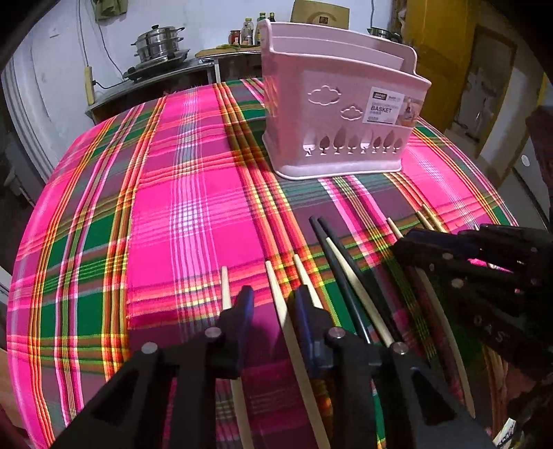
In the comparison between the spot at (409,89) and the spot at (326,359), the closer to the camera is the spot at (326,359).
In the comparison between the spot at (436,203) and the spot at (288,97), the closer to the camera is the spot at (288,97).
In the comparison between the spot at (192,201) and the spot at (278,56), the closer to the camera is the spot at (278,56).
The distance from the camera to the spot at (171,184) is 18.3cm.
